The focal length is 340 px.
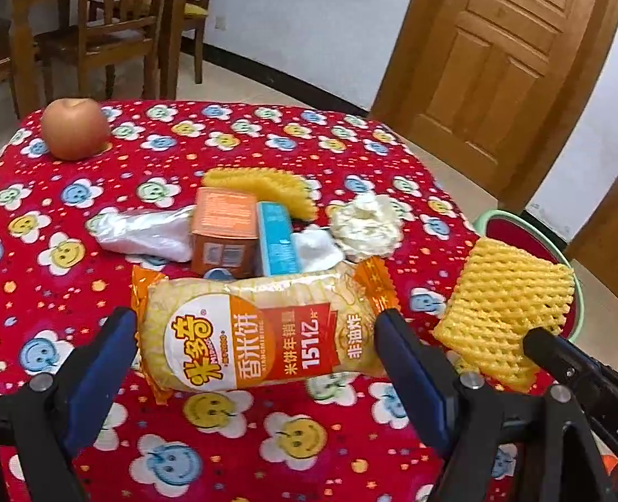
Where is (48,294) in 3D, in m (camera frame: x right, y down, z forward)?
(-0.179, 0.035, 0.188)

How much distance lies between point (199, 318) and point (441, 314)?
0.768 ft

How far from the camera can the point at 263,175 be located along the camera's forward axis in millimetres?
244

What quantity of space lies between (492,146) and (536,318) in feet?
6.053

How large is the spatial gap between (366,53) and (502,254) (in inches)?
66.85

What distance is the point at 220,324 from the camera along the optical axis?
10.5 centimetres

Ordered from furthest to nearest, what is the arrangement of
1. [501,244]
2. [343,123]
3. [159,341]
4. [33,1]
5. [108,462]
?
[33,1] > [343,123] > [501,244] > [108,462] > [159,341]

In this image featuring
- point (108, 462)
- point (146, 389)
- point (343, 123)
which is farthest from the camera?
point (343, 123)

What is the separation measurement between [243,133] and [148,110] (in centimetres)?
13.0

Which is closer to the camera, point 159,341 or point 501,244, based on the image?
point 159,341

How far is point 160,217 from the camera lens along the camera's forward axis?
0.739 feet

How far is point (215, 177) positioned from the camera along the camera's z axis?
0.249 metres

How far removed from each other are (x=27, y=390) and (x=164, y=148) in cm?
32.5

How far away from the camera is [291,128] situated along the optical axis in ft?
1.430

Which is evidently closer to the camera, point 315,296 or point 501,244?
point 315,296

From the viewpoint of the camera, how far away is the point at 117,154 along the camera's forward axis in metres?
0.303

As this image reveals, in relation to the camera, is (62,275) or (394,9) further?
(394,9)

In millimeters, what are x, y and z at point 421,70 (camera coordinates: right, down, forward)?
(655, -971, 1641)

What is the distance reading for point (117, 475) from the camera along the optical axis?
133 mm

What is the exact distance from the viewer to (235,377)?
4.18 inches

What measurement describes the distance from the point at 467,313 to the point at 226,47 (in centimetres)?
225.5

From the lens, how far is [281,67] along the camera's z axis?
71.33 inches

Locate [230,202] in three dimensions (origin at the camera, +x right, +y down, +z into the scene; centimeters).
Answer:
(-5.6, -3.4, 23.7)
